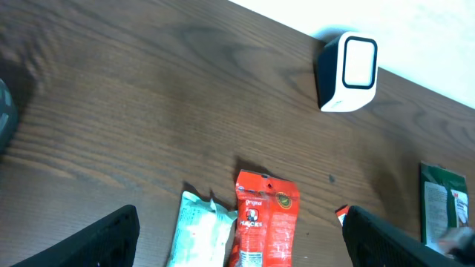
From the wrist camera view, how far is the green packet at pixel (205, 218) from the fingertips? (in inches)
9.4 in
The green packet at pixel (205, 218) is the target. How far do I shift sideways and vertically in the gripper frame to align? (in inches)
1.8 in to the left, then 6.6 in down
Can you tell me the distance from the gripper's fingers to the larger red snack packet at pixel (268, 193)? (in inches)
10.5 in
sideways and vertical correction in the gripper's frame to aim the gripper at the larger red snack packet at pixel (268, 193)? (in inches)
1.7 in to the right, then 6.4 in down
